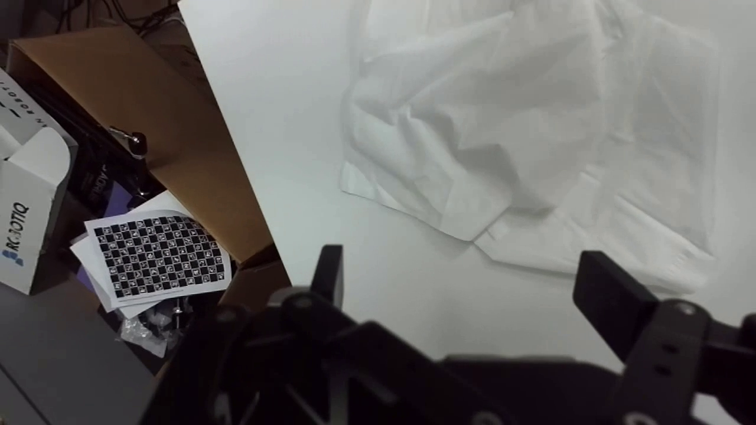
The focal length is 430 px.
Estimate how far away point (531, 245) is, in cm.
35.2
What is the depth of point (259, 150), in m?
0.46
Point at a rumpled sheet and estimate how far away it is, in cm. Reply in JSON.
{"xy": [531, 117], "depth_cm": 32.3}
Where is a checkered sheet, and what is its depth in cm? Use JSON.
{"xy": [160, 254], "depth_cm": 98.5}
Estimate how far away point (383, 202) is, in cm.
41.4
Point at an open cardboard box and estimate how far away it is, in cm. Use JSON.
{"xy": [178, 136], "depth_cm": 101.4}
